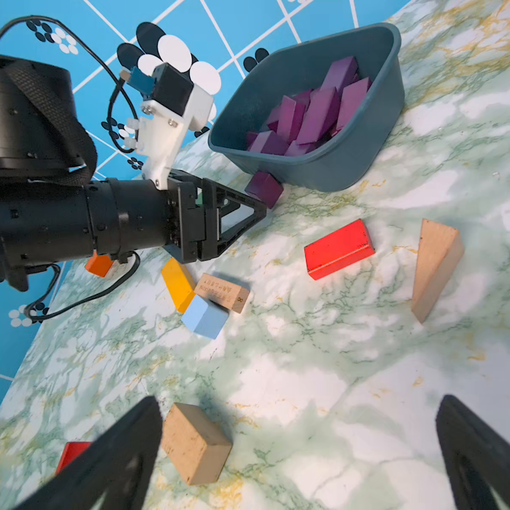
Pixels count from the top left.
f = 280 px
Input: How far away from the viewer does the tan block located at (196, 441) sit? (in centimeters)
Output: 22 centimeters
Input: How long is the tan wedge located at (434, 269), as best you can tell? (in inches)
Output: 2 inches
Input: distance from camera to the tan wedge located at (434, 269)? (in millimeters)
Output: 182 millimeters
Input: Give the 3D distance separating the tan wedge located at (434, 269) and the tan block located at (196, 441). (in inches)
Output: 8 inches
